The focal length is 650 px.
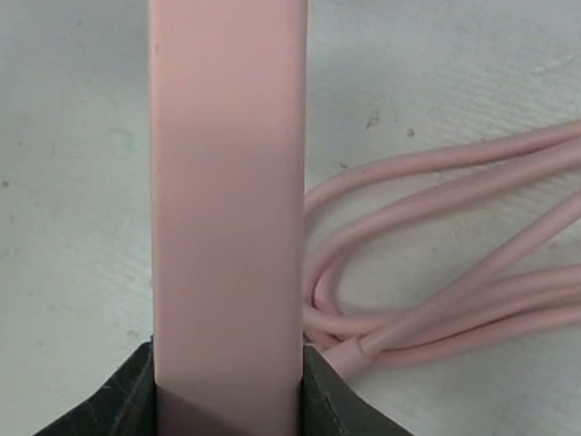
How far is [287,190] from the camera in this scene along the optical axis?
11.2 centimetres

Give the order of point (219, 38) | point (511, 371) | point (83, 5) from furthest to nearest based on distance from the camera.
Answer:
1. point (83, 5)
2. point (511, 371)
3. point (219, 38)

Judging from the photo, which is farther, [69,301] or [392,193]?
[69,301]

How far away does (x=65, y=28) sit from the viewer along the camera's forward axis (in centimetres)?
28.8

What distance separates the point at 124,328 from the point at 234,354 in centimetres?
17.9

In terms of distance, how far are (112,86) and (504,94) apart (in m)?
0.158

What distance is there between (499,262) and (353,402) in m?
0.149

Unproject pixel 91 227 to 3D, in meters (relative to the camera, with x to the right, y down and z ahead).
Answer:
(-0.089, 0.004, 0.283)

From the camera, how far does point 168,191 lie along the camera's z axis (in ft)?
0.359

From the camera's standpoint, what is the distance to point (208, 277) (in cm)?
11.0

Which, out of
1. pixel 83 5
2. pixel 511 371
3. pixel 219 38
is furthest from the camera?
pixel 83 5

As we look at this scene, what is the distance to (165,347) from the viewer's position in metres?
0.111

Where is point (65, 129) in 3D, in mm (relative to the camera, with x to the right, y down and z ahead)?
(-101, -40, 287)

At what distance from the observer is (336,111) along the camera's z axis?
25.5cm

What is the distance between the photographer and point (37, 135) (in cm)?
29.1

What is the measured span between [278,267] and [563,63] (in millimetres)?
167

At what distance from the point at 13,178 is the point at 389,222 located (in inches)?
6.80

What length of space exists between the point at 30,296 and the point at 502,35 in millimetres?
225

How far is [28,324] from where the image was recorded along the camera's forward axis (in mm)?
291

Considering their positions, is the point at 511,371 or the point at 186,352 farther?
the point at 511,371

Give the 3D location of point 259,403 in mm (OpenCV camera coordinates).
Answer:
(-6, 33, 113)

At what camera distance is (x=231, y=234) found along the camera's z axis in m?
0.111

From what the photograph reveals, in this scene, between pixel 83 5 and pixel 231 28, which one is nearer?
pixel 231 28
